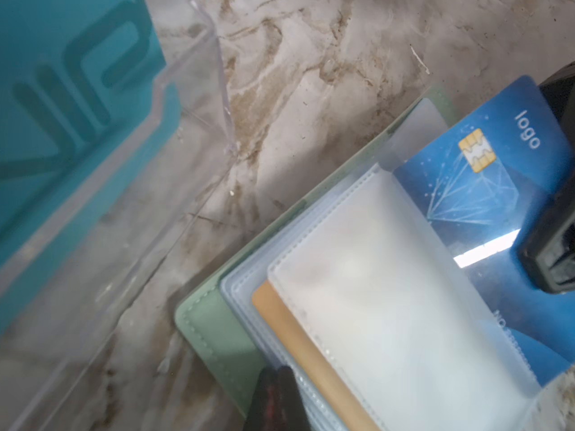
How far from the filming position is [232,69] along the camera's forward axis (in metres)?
0.129

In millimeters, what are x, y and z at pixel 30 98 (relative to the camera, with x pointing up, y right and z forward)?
(23, -53, 61)

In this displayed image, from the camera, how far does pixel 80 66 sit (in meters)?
0.067

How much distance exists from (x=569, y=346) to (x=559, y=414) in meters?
0.067

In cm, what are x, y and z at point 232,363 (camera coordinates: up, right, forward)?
(-4.3, -1.7, 9.4)

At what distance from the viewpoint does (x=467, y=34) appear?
20.3cm

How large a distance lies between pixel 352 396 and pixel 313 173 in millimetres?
77

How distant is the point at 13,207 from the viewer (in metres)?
0.065

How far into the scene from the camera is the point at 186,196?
106 mm

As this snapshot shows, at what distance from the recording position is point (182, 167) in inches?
4.27

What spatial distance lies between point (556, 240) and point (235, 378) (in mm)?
106

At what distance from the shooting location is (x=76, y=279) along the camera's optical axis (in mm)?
87

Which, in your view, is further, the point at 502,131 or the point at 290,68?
the point at 290,68

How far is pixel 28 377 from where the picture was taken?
78 mm

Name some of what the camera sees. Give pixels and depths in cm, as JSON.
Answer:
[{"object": "card holder", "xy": [209, 328], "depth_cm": 9.4}, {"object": "dark blue card", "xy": [502, 193], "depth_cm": 10.2}]

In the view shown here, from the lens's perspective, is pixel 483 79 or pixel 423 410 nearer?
pixel 423 410

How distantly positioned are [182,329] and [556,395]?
0.172 metres
